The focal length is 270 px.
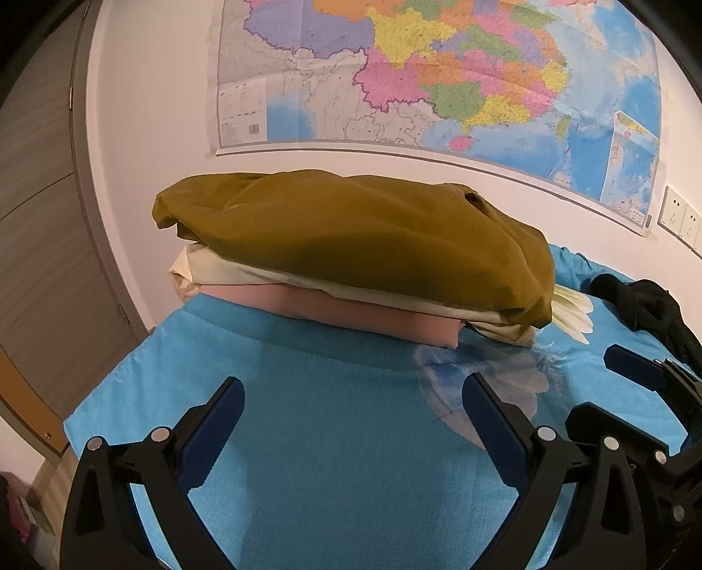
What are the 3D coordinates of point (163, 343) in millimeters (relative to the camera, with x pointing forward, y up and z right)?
(240, -44, -203)

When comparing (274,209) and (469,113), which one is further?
(469,113)

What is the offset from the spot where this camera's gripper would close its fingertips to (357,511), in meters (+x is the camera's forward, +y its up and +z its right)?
(0.006, -0.099, 0.004)

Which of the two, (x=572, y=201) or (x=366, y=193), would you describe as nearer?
(x=366, y=193)

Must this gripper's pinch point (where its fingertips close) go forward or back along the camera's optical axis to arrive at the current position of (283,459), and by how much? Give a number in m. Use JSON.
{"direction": "forward", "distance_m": 0.033}

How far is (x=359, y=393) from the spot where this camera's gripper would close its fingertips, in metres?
0.089

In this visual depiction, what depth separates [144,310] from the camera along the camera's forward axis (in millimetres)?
1077

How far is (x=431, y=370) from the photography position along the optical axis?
0.752 feet

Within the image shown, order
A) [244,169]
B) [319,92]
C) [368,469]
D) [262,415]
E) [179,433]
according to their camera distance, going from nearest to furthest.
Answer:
[179,433]
[368,469]
[262,415]
[319,92]
[244,169]

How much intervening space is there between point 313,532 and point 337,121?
520 mm

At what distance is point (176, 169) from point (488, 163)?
28.18 inches

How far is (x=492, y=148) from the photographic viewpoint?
33.2 centimetres

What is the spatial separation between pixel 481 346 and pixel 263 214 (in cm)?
25.0

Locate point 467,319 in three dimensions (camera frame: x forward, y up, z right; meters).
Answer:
(0.242, -0.016, 0.110)

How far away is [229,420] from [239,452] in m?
0.097

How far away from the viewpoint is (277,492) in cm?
14.4

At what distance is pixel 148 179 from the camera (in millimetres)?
590

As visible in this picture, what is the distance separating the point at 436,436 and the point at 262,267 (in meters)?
0.209

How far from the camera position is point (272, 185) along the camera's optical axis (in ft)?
0.997

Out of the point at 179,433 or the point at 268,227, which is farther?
the point at 268,227

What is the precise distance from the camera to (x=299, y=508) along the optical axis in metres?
0.136

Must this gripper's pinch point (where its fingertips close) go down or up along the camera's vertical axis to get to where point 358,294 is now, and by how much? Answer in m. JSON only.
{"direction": "up", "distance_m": 0.042}

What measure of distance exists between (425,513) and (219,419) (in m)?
0.144

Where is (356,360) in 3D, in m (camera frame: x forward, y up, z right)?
(0.237, -0.051, 0.004)

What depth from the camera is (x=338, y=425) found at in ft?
0.618

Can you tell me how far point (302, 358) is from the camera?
237 millimetres

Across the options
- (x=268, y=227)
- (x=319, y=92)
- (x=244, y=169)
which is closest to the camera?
(x=268, y=227)
